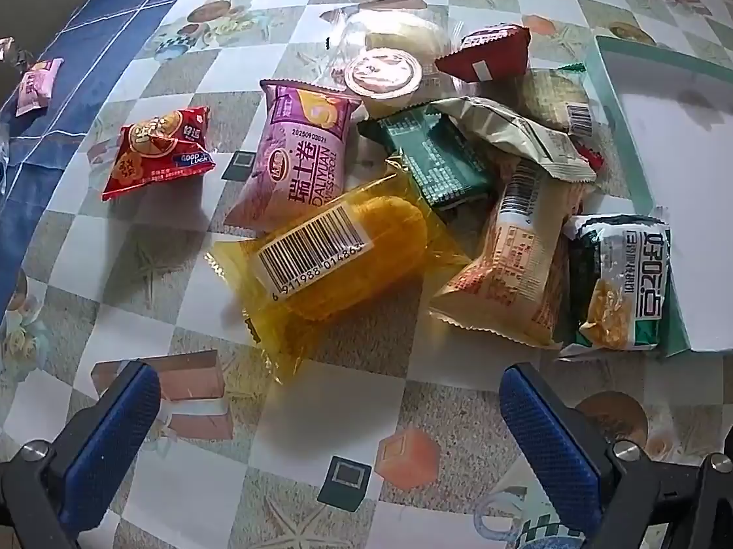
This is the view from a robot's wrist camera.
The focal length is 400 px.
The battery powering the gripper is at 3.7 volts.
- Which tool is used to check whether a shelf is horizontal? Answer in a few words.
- A spirit level.
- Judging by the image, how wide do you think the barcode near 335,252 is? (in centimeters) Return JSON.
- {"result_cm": 2.5}
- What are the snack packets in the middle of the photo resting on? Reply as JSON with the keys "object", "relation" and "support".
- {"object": "snack packets", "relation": "on", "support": "checked tablecloth"}
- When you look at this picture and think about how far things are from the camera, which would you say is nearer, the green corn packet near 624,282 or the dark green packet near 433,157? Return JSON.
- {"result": "green corn packet"}
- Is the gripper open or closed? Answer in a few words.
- It is open.
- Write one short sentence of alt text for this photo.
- An assortment of wrapped snacks lies on a patterned tablecloth in front of a two-fingered gripper.
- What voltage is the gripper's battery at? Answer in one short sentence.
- The gripper's battery is at 3.7 volts.
